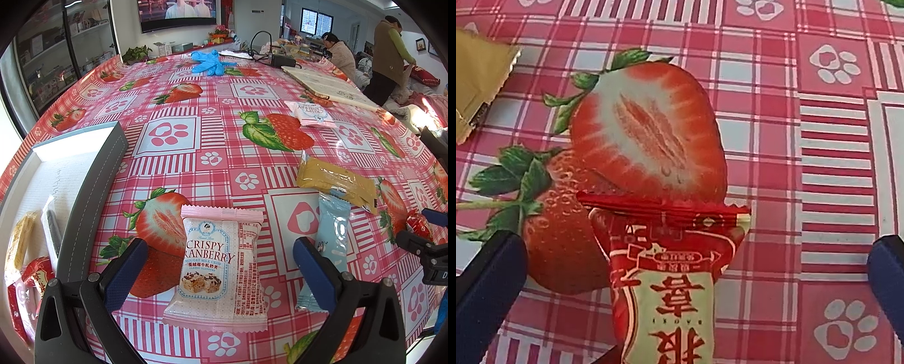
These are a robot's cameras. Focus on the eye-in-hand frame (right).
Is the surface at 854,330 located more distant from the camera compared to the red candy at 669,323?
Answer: yes
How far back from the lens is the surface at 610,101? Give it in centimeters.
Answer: I'd estimate 13.6 centimeters.
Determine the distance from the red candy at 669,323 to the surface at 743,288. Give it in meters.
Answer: Around 0.036 meters.
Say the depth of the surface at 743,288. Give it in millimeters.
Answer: I'd estimate 111 millimeters.
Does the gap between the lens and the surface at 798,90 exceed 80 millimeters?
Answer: yes
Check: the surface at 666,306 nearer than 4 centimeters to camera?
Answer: no
